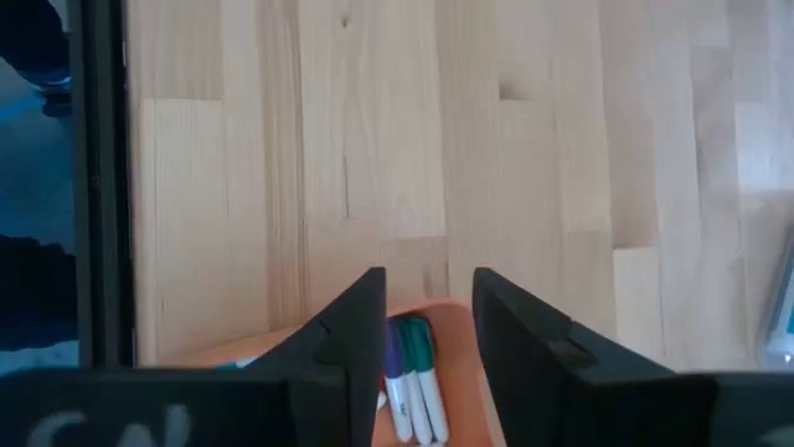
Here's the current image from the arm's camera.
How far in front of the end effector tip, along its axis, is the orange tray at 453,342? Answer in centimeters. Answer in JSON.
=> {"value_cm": 11.0}
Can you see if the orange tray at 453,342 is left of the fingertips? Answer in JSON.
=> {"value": false}
